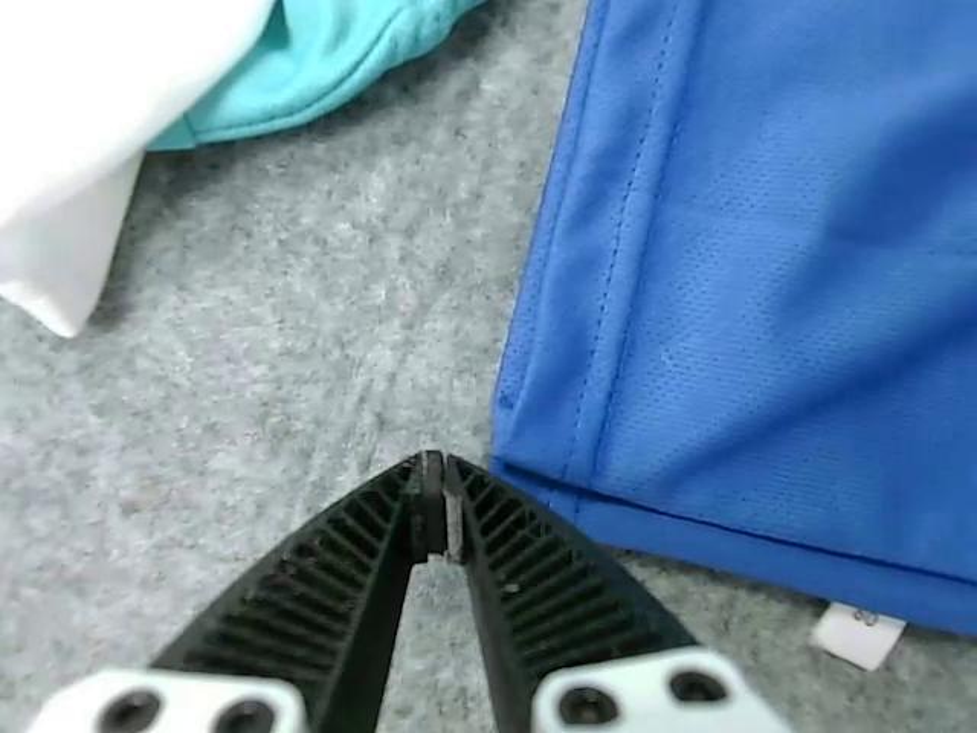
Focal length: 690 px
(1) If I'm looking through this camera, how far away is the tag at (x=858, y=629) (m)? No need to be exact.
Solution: Somewhere near 0.13 m.
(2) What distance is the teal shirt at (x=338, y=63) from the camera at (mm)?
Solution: Roughly 130 mm.
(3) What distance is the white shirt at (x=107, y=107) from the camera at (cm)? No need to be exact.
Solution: Roughly 12 cm from the viewpoint.
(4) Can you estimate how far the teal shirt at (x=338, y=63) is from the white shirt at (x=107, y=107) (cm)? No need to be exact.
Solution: They're about 4 cm apart.
